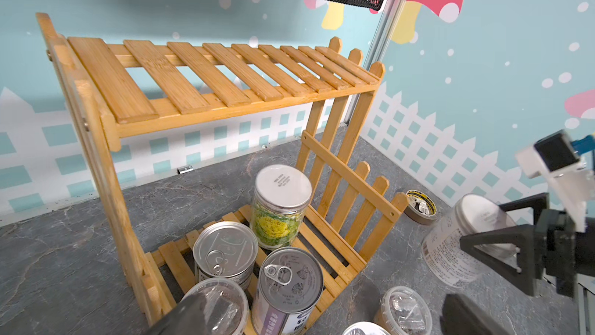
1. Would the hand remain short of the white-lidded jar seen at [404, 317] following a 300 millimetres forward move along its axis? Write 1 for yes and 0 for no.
0
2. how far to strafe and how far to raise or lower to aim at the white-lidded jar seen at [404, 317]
right: 112 millimetres / down: 228 millimetres
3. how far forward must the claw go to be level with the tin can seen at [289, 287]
approx. 128 millimetres
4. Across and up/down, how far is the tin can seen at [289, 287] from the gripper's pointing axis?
left: 35 millimetres / down: 144 millimetres
